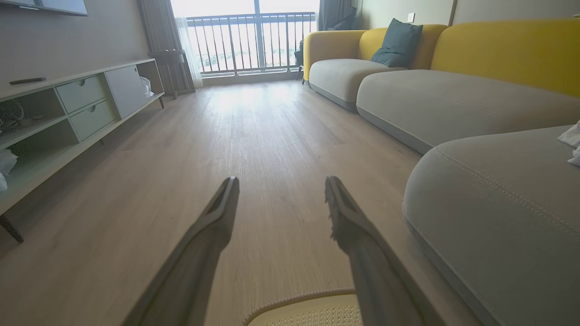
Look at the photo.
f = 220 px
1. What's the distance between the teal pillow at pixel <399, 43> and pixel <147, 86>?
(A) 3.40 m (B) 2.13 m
(B) 2.13 m
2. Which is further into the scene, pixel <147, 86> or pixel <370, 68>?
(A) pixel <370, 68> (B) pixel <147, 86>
(B) pixel <147, 86>
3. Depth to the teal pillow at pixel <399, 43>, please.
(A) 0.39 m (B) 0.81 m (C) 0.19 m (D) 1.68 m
(D) 1.68 m
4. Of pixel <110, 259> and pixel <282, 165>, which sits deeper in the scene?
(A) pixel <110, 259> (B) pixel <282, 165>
(B) pixel <282, 165>
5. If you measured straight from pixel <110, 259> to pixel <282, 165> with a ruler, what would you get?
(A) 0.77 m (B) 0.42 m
(A) 0.77 m
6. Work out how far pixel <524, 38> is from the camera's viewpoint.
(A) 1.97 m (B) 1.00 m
(B) 1.00 m
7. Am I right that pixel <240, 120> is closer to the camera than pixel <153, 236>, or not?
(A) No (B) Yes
(A) No
